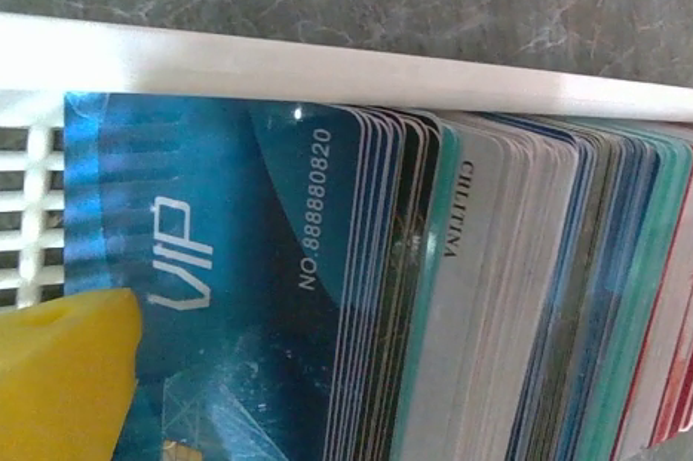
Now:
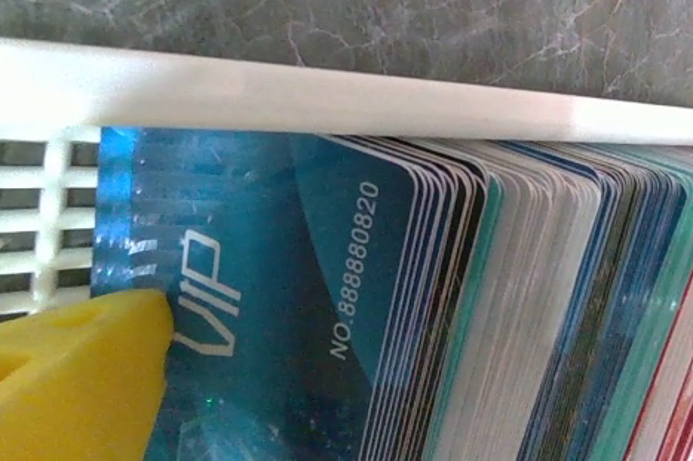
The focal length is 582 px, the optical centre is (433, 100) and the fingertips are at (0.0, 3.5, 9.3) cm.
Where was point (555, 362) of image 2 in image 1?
[548, 313]
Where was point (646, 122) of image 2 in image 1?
[622, 96]
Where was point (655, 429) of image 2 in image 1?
[652, 387]
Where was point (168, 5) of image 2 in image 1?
[194, 8]
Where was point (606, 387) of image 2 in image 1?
[599, 341]
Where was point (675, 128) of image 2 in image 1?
[651, 103]
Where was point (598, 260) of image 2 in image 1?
[581, 217]
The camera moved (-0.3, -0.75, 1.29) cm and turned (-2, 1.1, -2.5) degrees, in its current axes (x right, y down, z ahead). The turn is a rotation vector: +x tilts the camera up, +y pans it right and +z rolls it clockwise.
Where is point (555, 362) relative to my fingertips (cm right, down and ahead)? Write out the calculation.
Same point in image 1: (548, 313)
Lens distortion: small
With the camera's turn undone = (548, 313) rotated by (2, -1.1, 2.5) degrees = (526, 294)
Parallax in y = 294 - 362 = -68 px
Pixels from centre = 294 - 100 = 194 px
Depth = (focal length · move down - pixels from centre · move ahead) / parallax = (582 · (-0.75) - 194 · 1.29) / (-68) = (-436.5 - 250.26) / (-68) = -686.76 / (-68) = 10.1 cm
Right of the camera = (x - centre x) · depth / focal length = (555 - 433) · 10.1 / 582 = 2.1 cm
Down from the camera = (y - centre y) · depth / focal length = (362 - 100) · 10.1 / 582 = 4.5 cm
Offset = (right, down, depth) - fingertips = (2.1, 4.5, 10.1) - (0.0, 3.5, 9.3) = (2.1, 1.0, 0.8) cm
If I closed now, would that point be between the fingertips? maybe
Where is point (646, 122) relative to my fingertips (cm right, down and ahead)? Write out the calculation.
Same point in image 1: (622, 96)
Lens distortion: small
With the camera's turn undone = (622, 96) rotated by (2, -1.1, 2.5) degrees = (610, 84)
Parallax in y = 84 - 122 = -38 px
Pixels from centre = 84 - 100 = -16 px
Depth = (focal length · move down - pixels from centre · move ahead) / parallax = (582 · (-0.75) - (-16) · 1.29) / (-38) = (-436.5 - (-20.64)) / (-38) = -415.86 / (-38) = 10.9 cm
Right of the camera = (x - centre x) · depth / focal length = (646 - 433) · 10.9 / 582 = 4.0 cm
Down from the camera = (y - centre y) · depth / focal length = (122 - 100) · 10.9 / 582 = 0.4 cm
Offset = (right, down, depth) - fingertips = (4.0, 0.4, 10.9) - (0.0, 3.5, 9.3) = (4.0, -3.1, 1.6) cm
If I closed now, would that point be between the fingertips? no
